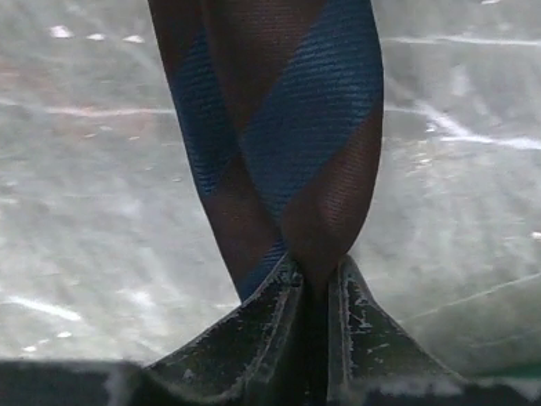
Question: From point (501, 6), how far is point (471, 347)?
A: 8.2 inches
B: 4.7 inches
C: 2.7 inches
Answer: B

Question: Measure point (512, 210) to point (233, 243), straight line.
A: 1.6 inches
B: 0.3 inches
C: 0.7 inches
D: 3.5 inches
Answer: D

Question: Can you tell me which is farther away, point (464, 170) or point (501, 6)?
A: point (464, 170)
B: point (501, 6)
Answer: A

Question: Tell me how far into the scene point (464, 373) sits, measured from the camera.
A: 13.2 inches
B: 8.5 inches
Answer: B

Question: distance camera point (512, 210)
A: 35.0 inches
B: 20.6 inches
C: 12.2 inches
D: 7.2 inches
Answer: D

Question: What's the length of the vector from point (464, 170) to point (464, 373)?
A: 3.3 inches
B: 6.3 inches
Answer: A

